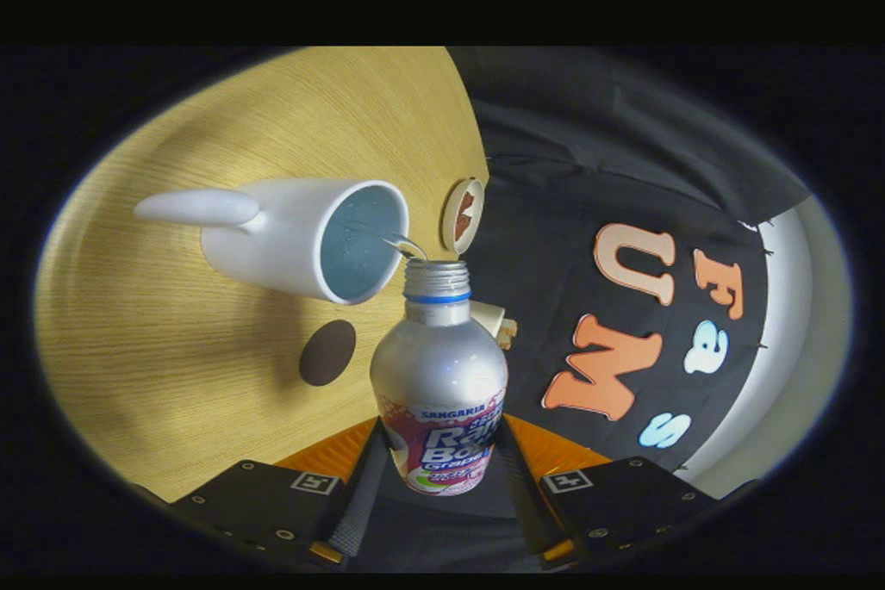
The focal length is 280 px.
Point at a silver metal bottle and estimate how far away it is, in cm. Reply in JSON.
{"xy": [437, 362], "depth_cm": 10.5}
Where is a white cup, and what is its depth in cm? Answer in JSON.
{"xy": [289, 237], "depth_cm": 11.1}
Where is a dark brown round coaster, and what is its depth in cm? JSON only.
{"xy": [327, 351], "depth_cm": 32.2}
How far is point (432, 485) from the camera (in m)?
0.133
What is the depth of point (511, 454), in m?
0.105
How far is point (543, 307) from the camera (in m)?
0.756
